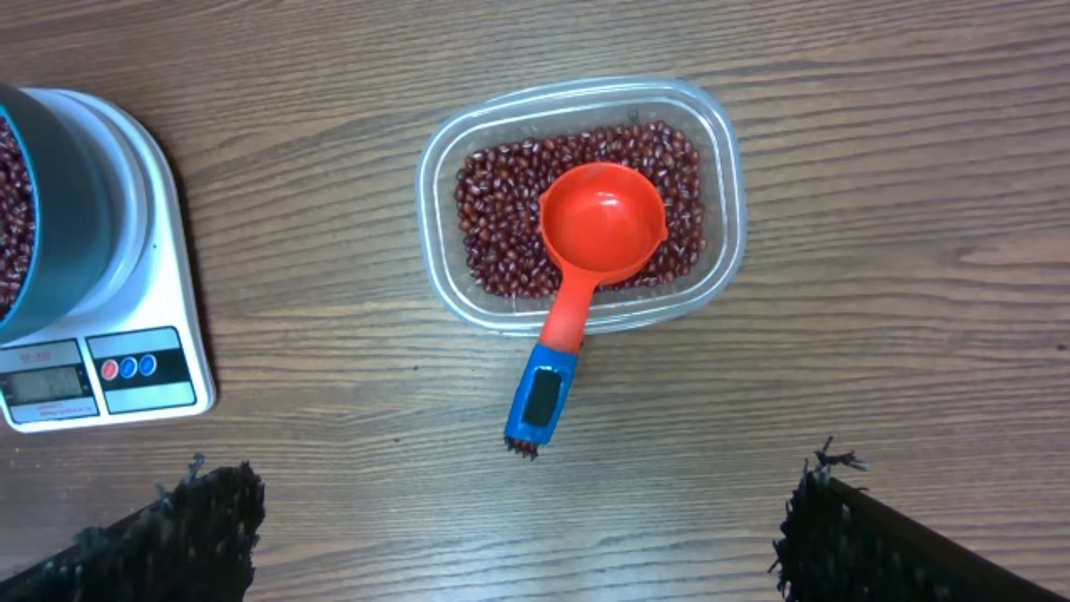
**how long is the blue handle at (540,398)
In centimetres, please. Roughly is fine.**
4 cm.

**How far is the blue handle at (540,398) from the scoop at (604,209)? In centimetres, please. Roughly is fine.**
roughly 10 cm

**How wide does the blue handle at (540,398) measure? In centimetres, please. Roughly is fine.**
My estimate is 2 cm.

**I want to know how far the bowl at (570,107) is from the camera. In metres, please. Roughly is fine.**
The depth is 0.27 m.

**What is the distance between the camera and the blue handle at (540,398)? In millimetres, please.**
Somewhere near 256 mm.

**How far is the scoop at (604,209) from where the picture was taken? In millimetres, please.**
Close to 286 mm.

